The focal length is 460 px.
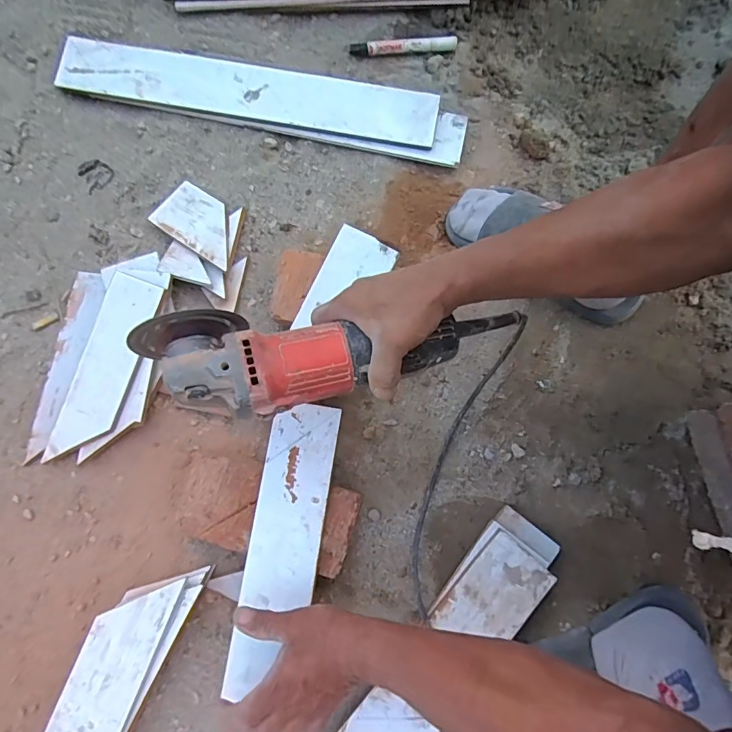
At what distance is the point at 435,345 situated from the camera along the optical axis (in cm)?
39.2

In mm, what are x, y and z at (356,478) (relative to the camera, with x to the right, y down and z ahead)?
(-12, 134, 542)

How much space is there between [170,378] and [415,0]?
2.025 ft

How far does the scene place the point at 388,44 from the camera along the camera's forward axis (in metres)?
0.628

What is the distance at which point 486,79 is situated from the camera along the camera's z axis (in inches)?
24.86

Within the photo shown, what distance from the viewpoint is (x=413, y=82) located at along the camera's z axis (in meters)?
0.628

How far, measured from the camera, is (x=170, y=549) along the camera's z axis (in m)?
0.535

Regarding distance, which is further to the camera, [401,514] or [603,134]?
[603,134]

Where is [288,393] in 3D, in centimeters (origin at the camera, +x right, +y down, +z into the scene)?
(-6.2, 2.2, 36.6)

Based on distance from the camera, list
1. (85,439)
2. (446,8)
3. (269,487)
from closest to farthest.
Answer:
(269,487), (85,439), (446,8)

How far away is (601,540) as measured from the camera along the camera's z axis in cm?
52.4

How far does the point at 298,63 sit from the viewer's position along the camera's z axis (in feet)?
2.101

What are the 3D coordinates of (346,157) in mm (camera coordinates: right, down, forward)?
(-26, -279, 611)

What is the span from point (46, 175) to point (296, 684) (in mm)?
680

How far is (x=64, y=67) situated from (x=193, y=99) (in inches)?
6.96

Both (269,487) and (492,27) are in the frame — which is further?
(492,27)

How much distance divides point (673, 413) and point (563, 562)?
22.3 cm

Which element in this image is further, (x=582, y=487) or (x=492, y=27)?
(x=492, y=27)

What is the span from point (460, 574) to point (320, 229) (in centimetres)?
45.2

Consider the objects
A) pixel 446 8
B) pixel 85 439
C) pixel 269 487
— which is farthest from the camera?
pixel 446 8

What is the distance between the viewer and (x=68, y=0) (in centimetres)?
63.1

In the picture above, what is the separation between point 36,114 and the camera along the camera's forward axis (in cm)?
61.4

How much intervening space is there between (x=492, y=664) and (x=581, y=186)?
0.557 m
